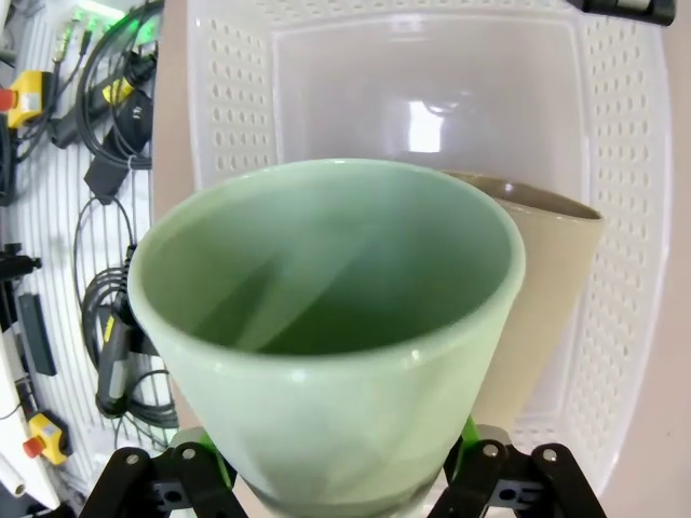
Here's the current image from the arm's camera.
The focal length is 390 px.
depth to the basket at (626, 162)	15.4 centimetres
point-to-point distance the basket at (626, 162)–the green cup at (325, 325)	16.4 centimetres
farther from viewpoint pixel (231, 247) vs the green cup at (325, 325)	the green cup at (325, 325)
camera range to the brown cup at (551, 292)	13.5 centimetres
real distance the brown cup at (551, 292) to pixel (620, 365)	7.8 centimetres
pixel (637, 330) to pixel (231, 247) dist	17.8 centimetres
